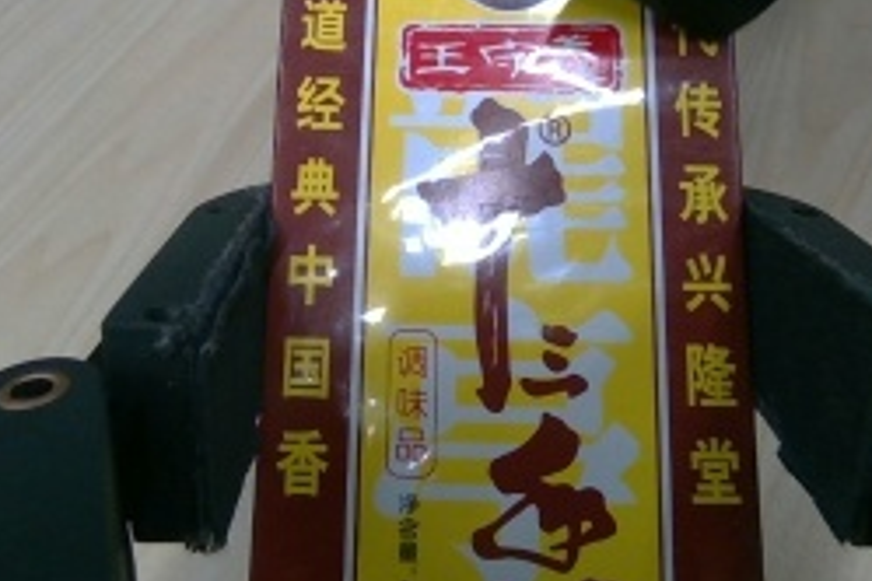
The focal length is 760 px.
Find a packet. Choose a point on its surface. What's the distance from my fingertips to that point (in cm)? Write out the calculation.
Where the fingertips would meet: at (499, 243), depth: about 11.4 cm
Packet: at (509, 421), depth: about 7.9 cm
Forward = object depth - fingertip depth = 7.9 - 11.4 = -3.5 cm
Right of the fingertips: about -0.2 cm
Down from the fingertips: about 1.6 cm
Straight-line distance = sqrt(forward^2 + right^2 + down^2) = sqrt((-3.5)^2 + (-0.2)^2 + 1.6^2) = 3.9 cm
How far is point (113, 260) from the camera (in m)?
0.217
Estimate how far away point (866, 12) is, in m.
0.202
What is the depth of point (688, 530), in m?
0.076
